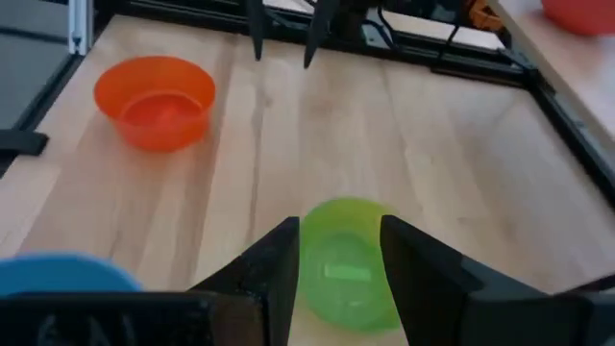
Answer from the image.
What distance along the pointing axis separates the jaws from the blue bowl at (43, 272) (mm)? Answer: 57
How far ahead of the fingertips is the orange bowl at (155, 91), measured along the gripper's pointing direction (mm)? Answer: 277
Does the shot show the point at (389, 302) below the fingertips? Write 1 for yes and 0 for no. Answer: 1
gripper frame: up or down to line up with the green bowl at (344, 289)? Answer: down
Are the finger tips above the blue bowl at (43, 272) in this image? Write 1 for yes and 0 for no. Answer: 1
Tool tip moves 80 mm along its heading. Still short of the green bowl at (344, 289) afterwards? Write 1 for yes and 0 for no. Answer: 1
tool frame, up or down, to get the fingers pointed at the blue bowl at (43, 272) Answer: down
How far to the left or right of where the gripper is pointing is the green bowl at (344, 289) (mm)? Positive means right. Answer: 21
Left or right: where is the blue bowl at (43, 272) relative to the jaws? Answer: left
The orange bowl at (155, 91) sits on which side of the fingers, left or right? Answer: left
